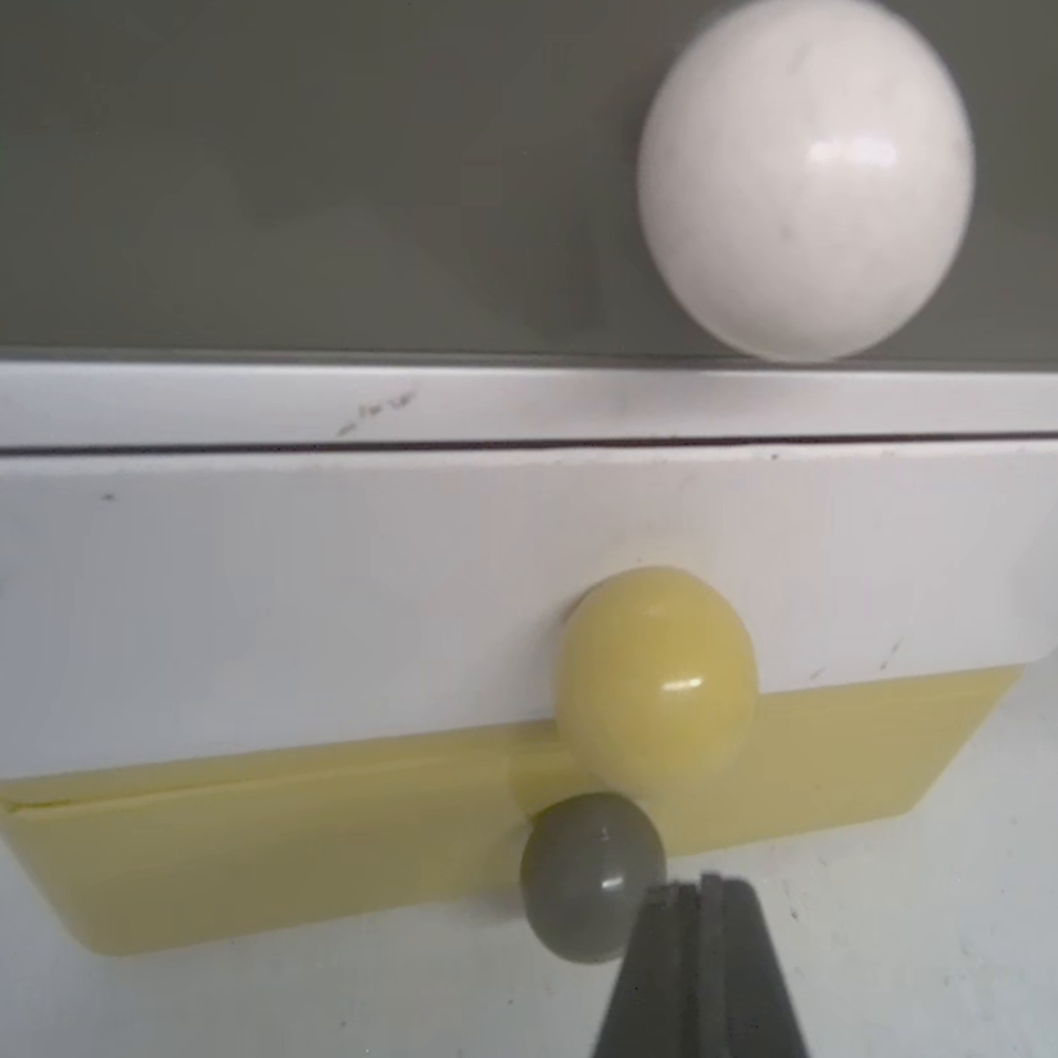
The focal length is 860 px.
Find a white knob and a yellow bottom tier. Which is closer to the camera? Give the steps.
White knob: pixel (803, 159), depth ≈ 7.3 cm
Yellow bottom tier: pixel (168, 855), depth ≈ 15.2 cm
Depths: 7.3 < 15.2
Closer: white knob
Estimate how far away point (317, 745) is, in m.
0.142
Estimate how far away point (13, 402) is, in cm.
8.9
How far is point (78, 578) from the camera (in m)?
0.106
